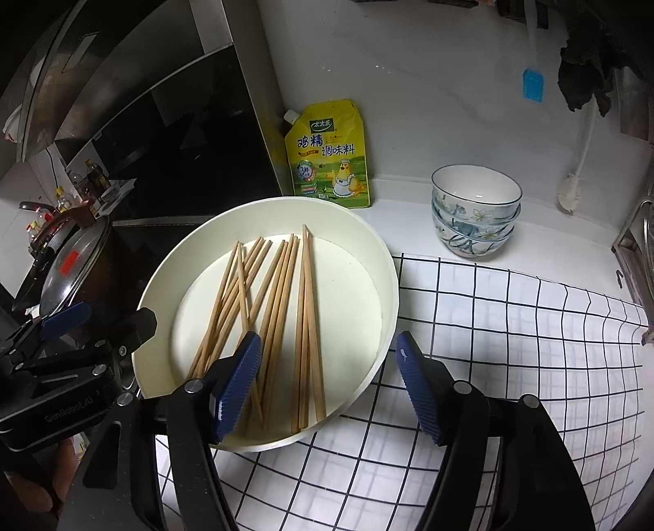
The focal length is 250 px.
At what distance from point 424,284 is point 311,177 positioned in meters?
0.24

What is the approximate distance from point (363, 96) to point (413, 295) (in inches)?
11.08

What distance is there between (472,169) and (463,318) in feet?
0.66

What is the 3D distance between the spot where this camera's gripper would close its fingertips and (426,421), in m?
0.07

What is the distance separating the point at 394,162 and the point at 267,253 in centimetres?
23.9

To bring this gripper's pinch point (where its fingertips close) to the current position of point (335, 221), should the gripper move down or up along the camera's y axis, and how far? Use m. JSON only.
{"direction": "up", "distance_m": 0.105}

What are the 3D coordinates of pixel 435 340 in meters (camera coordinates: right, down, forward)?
(0.115, 0.066, 0.248)

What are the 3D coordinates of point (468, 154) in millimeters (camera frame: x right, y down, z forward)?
(208, -185, 298)

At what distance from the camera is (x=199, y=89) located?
0.785ft

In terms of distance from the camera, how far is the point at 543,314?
228 mm

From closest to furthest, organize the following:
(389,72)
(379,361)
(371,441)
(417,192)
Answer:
(379,361) → (371,441) → (389,72) → (417,192)

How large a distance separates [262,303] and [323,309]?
0.07 metres

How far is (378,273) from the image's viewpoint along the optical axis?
9.95 inches

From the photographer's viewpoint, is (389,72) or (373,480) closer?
(373,480)

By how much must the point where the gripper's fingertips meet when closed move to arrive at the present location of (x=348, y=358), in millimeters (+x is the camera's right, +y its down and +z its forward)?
(18, 40, 101)

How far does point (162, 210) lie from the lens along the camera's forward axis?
0.48 metres

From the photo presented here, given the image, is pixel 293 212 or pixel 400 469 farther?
pixel 293 212

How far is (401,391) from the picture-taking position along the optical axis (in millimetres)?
223

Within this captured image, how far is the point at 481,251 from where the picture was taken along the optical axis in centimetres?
26.4

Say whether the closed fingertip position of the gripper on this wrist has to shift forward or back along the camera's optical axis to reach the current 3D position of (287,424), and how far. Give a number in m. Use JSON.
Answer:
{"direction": "forward", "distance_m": 0.068}

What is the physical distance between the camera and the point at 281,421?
20.0 cm

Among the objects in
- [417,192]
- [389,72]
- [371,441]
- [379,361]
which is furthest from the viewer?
[417,192]

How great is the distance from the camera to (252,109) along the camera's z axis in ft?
0.85

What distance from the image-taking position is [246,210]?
318mm

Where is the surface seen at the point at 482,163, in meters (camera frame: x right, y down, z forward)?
(0.234, -0.174, 0.300)

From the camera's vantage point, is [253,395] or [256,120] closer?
[253,395]

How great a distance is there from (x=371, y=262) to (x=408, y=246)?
0.325 ft
